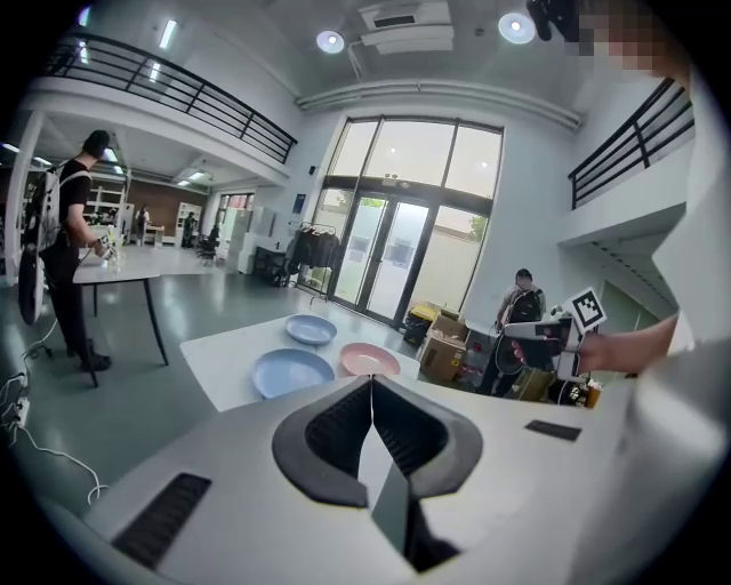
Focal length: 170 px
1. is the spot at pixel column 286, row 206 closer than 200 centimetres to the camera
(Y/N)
N
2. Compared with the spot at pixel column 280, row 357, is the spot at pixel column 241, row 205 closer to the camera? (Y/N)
N
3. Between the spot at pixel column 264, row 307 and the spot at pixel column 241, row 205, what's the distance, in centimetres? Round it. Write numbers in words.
four hundred fifty-three centimetres
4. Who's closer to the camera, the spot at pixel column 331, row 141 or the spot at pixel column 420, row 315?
the spot at pixel column 420, row 315
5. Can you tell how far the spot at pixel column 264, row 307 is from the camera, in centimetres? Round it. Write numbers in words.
two hundred fifty-two centimetres
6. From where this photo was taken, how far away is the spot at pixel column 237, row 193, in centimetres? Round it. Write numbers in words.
four hundred sixty-eight centimetres
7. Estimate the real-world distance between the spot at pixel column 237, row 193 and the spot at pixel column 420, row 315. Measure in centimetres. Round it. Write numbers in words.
six hundred ninety centimetres
